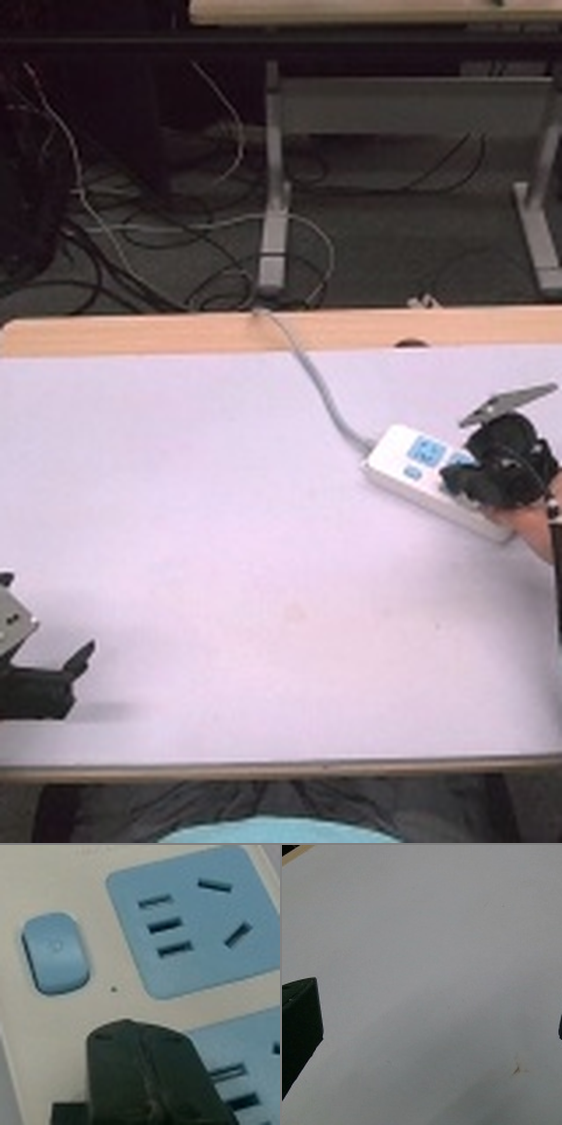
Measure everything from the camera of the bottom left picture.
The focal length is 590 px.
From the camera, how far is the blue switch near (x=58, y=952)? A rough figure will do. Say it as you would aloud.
One hundred twenty-five millimetres.

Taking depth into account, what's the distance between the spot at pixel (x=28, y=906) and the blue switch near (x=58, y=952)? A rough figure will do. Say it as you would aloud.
Fifteen millimetres.

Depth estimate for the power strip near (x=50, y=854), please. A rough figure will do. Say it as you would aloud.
One hundred forty millimetres.

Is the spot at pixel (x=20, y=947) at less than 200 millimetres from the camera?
Yes.

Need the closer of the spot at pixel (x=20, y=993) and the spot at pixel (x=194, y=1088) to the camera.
The spot at pixel (x=194, y=1088).

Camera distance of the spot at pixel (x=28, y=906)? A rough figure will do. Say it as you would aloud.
One hundred thirty-three millimetres.

